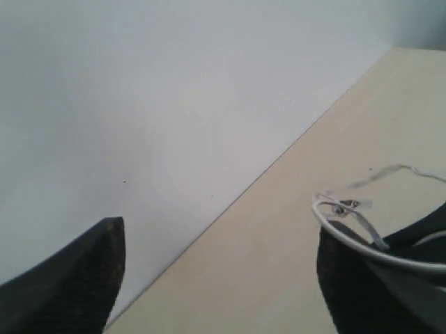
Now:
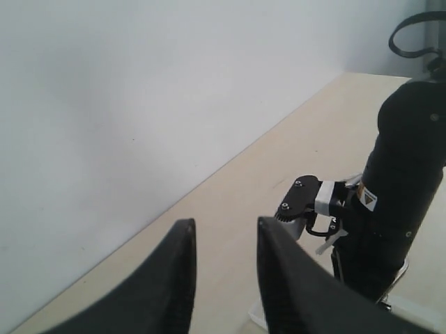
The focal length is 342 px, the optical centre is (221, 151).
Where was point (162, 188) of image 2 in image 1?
[176, 230]
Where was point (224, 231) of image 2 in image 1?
[261, 290]
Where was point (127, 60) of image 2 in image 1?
[103, 80]
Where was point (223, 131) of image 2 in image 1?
[248, 143]
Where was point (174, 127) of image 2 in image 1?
[183, 153]
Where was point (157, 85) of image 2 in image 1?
[152, 105]
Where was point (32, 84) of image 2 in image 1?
out of view
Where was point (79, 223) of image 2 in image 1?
hidden
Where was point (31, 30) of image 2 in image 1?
out of view
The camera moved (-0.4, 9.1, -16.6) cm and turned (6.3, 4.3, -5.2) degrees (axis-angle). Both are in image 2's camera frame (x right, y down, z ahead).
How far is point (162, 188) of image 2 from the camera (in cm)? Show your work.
In image 1: (176, 230)
Lens distortion: small
With the camera's turn undone = (176, 230) rotated by (-6.3, -4.3, 5.2) degrees = (139, 266)
Disparity in y = 266 − 188 = 78 px
Pixels from centre = 266 − 151 = 115 px
Depth = (focal length × move down − pixels from centre × move ahead) / disparity = (342 × 9.1 − 115 × (-16.6)) / 78 = (3112.2 − (-1909)) / 78 = 5021.2 / 78 = 64.4 cm
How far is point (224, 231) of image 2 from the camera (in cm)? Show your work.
In image 1: (261, 290)
Lens distortion: small
With the camera's turn undone = (261, 290) rotated by (-6.3, -4.3, 5.2) degrees = (221, 337)
Disparity in y = 337 − 231 = 106 px
Pixels from centre = 337 − 151 = 186 px
Depth = (focal length × move down − pixels from centre × move ahead) / disparity = (342 × 9.1 − 186 × (-16.6)) / 106 = (3112.2 − (-3087.6)) / 106 = 6199.8 / 106 = 58.5 cm
